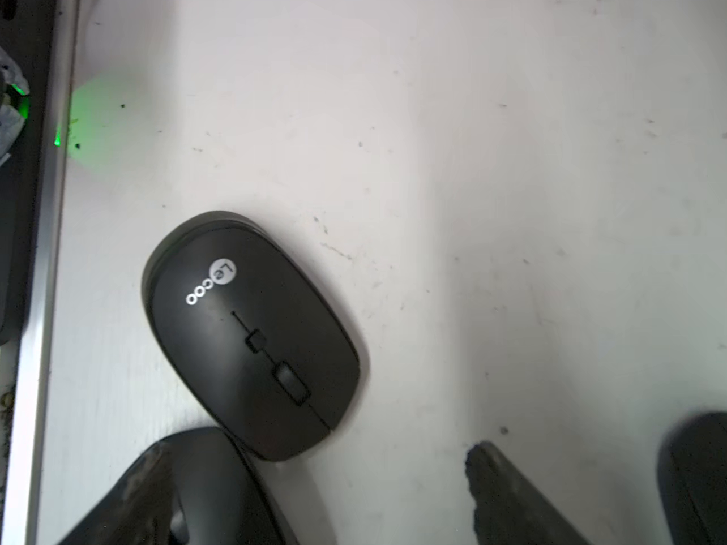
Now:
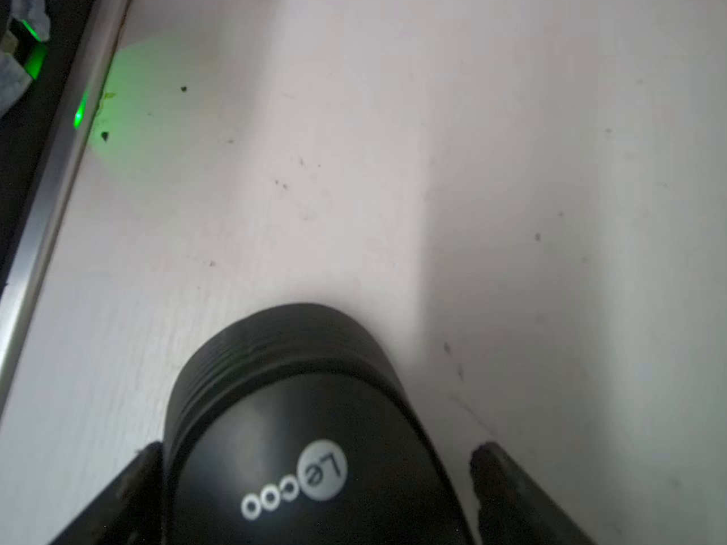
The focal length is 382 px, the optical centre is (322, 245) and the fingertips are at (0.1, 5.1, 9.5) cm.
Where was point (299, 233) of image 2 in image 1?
[214, 175]
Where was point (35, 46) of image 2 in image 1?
[21, 99]
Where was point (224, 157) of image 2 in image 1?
[158, 142]
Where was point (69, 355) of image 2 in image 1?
[86, 278]
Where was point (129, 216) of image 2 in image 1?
[105, 190]
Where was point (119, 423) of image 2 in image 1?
[127, 311]
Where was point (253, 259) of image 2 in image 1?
[188, 197]
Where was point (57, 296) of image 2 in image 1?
[70, 247]
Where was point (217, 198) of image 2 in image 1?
[158, 167]
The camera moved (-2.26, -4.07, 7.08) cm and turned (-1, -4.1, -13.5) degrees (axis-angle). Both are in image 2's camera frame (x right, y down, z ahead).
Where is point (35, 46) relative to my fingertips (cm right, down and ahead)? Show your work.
Match in image 1: (21, 99)
Lens distortion: small
With the camera's turn undone = (21, 99) rotated by (1, 4.1, 13.5) degrees = (101, 38)
Parallax in x = 101 - 35 = 66 px
Pixels from centre = 101 - 322 = -221 px
Depth = (focal length * move right - pixels from centre * move ahead) / parallax = (382 * (-2.26) - (-221) * 7.08) / 66 = (-863.32 - (-1564.68)) / 66 = 701.36 / 66 = 10.6 cm
Right of the camera ~ -8.0 cm
Down from the camera ~ -5.2 cm
From the fingertips = (right, down, depth) - fingertips = (-8.0, -5.2, 10.6) - (0.1, 5.1, 9.5) = (-8.1, -10.3, 1.1) cm
If I closed now, would that point be between the fingertips? no
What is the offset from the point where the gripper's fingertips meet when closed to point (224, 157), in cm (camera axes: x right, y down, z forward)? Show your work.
Match in image 1: (158, 142)
Lens distortion: small
With the camera's turn undone = (158, 142) rotated by (1, 4.1, 13.5) degrees = (217, 106)
Parallax in y = 106 - 157 = -51 px
Pixels from centre = 106 - 245 = -139 px
Depth = (focal length * move down - pixels from centre * move ahead) / parallax = (382 * (-4.07) - (-139) * 7.08) / (-51) = (-1554.74 - (-984.12)) / (-51) = -570.62 / (-51) = 11.2 cm
Right of the camera ~ -2.9 cm
Down from the camera ~ -2.4 cm
From the fingertips = (right, down, depth) - fingertips = (-2.9, -2.4, 11.2) - (0.1, 5.1, 9.5) = (-3.0, -7.5, 1.7) cm
If I closed now, would that point be between the fingertips? no
